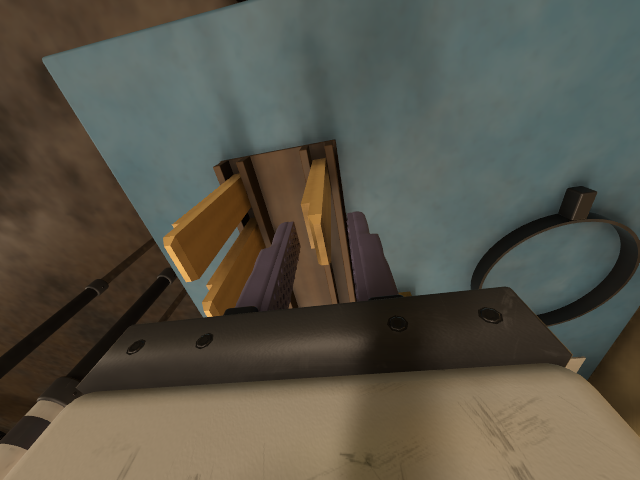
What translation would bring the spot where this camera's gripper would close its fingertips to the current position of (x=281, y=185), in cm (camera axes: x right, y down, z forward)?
(-4.6, -5.7, 12.1)

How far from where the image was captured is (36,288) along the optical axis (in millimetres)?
1459

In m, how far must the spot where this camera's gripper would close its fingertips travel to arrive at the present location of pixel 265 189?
0.150

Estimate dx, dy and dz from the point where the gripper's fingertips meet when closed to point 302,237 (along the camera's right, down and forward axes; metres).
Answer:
(-0.025, 0.003, 0.156)

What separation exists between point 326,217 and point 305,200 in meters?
0.018

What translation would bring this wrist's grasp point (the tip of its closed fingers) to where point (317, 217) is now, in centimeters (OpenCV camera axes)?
(-0.3, -0.6, -2.2)

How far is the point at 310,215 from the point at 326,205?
0.044 metres

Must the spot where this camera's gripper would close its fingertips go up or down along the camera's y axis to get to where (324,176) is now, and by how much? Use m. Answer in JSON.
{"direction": "up", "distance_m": 0.046}

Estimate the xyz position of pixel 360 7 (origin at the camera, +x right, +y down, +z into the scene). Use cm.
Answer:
(3.4, -19.3, 19.7)

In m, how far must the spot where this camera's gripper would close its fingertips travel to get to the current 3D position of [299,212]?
0.143

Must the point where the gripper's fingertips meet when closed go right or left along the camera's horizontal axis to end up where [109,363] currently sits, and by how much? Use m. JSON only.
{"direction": "left", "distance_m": 0.058}

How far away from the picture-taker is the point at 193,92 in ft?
0.764

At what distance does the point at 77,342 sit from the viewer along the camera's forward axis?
173.2 cm

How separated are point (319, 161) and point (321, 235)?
5.33 inches

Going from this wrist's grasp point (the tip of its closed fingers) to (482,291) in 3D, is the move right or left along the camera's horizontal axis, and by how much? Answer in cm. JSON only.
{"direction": "right", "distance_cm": 4.0}

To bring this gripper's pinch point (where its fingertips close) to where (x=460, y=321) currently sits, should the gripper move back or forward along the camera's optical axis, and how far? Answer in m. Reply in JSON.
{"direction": "back", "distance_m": 0.098}

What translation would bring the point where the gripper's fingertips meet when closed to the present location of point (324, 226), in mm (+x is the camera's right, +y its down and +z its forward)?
(1, -2, -15)

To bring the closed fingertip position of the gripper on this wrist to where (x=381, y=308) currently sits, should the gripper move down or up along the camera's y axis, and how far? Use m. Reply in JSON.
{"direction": "down", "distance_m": 0.024}

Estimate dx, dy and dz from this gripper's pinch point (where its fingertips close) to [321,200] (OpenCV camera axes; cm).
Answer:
(-0.1, -1.9, -0.4)

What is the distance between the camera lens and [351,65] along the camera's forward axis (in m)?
0.217
